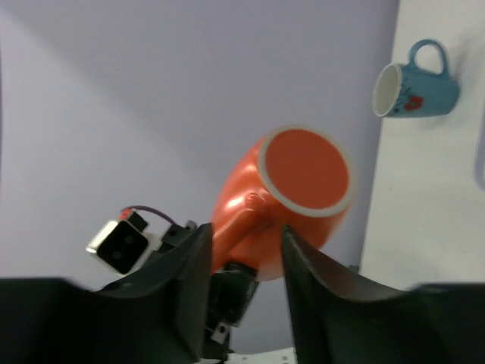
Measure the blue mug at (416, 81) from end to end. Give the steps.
Real size ≈ 10.6 cm
Opposite edges: (416, 43), (416, 117)
Size in the image = 117 - 43 = 74 px
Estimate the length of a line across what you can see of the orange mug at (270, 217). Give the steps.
Real size ≈ 9.3 cm
Opposite edges: (239, 262), (329, 137)
Size in the image = √((329 - 239)² + (262 - 137)²) = 154 px
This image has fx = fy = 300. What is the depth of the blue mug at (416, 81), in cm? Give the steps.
Distance = focal length × real size / size in the image = 300 × 10.6 / 74 = 43.0 cm
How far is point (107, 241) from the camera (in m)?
0.276
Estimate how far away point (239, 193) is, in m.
0.163
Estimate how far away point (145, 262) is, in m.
0.296
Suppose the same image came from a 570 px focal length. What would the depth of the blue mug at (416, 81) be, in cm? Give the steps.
Distance = focal length × real size / size in the image = 570 × 10.6 / 74 = 81.6 cm
